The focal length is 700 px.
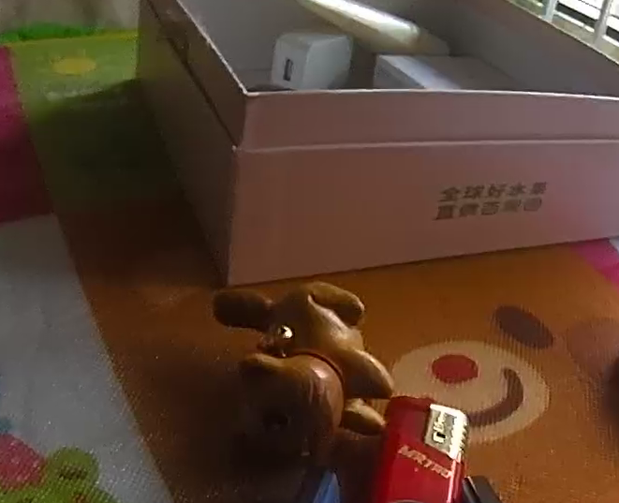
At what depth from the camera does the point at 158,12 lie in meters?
0.311

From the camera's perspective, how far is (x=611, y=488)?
180mm

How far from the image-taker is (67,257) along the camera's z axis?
0.241 m

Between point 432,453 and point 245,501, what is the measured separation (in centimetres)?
5.5

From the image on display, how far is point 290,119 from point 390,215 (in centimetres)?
5.5

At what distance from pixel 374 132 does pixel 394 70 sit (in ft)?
0.528

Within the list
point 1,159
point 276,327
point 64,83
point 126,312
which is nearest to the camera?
point 276,327

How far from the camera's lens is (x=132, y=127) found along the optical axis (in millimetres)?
329

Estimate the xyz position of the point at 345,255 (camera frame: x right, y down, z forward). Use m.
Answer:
(0.012, 0.001, 0.245)

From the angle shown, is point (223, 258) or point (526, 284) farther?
point (526, 284)

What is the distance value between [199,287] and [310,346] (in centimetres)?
7.0

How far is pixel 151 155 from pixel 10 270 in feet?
0.316

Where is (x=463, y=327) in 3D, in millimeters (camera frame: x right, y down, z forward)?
(52, 26, 234)

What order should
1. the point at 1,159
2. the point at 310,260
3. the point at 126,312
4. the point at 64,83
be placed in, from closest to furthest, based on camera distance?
the point at 126,312, the point at 310,260, the point at 1,159, the point at 64,83

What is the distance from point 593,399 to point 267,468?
11.0 cm

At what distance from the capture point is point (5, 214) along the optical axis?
25.8cm

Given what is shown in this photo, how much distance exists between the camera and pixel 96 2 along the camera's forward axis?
45.5 cm

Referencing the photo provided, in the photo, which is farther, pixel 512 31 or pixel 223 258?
pixel 512 31

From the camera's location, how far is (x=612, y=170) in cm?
27.2

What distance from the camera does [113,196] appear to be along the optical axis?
278mm

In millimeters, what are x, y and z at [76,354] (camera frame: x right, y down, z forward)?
(-71, 30, 202)

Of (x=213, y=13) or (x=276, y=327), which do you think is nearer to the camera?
(x=276, y=327)

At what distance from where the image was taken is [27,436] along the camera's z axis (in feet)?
0.572
